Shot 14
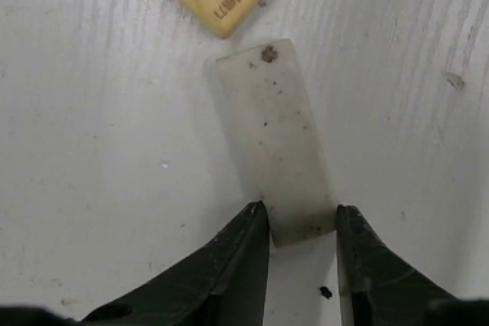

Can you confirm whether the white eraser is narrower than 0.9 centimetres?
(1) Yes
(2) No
2
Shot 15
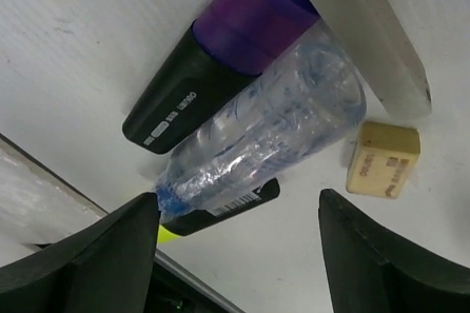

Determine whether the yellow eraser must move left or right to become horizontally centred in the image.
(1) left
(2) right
1
